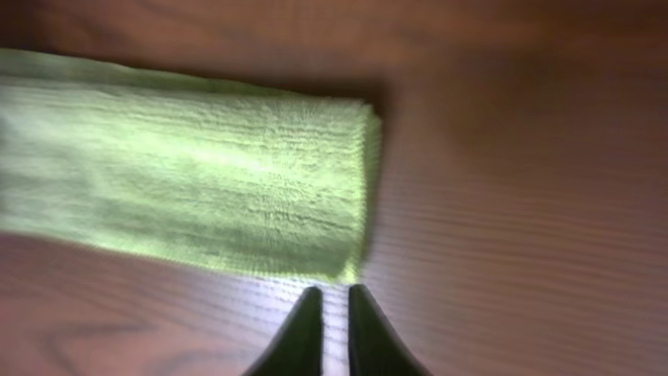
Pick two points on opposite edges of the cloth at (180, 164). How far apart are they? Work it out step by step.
Physical size ~ 10.9 cm
Opposite edges: (166, 259), (193, 77)
Size in the image = sqrt((193 - 166)**2 + (259 - 77)**2) = 184 px
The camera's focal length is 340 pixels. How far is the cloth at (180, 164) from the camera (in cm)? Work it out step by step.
Depth = focal length * physical size / size in the image = 340 * 10.9 / 184 = 20.1 cm
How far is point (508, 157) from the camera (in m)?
0.155
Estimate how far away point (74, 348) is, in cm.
24.8
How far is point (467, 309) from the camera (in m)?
0.174
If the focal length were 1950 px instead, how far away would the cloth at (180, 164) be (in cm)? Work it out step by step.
Depth = focal length * physical size / size in the image = 1950 * 10.9 / 184 = 115.5 cm
